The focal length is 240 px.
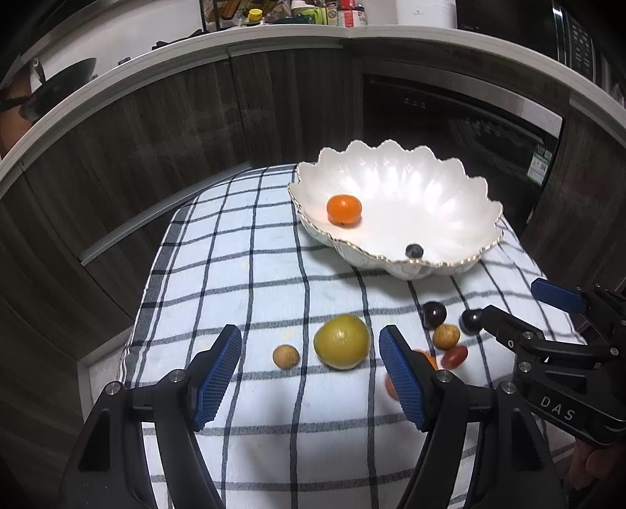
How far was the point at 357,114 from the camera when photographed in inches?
27.14

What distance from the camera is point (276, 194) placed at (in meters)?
0.395

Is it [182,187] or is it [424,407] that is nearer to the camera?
[424,407]

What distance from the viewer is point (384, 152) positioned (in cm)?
37.0

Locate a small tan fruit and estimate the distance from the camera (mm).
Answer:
(286, 356), 199 mm

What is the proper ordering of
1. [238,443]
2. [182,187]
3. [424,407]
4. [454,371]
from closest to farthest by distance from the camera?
[424,407] < [238,443] < [454,371] < [182,187]

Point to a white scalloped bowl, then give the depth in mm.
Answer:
(450, 188), 324 mm

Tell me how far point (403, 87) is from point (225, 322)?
2.296 ft

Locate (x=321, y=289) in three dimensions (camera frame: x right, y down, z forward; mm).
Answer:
(12, 25, 263)

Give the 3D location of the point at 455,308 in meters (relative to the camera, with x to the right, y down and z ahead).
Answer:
(0.160, 0.045, 0.230)

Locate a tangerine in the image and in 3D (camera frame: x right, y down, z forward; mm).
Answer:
(343,210), at (42, -72, 298)

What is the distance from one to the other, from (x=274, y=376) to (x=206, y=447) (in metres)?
0.097

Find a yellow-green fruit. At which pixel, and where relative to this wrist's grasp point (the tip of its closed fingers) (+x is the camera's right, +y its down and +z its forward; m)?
(341,347), offset (0.025, 0.027, 0.049)

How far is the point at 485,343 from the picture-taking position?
194 millimetres

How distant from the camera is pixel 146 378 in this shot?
0.194 metres

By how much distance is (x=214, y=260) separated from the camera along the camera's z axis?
30.2 centimetres

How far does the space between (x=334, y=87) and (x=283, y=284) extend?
672mm

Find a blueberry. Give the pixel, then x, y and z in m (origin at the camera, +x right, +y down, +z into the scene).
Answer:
(414, 249), at (0.122, -0.020, 0.264)

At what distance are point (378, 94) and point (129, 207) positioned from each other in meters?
0.775

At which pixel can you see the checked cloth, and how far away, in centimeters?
[243, 274], 28.4 centimeters

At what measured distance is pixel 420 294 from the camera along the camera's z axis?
24.8 centimetres

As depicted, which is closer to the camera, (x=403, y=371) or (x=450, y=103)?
(x=403, y=371)

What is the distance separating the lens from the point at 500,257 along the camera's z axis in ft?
0.860
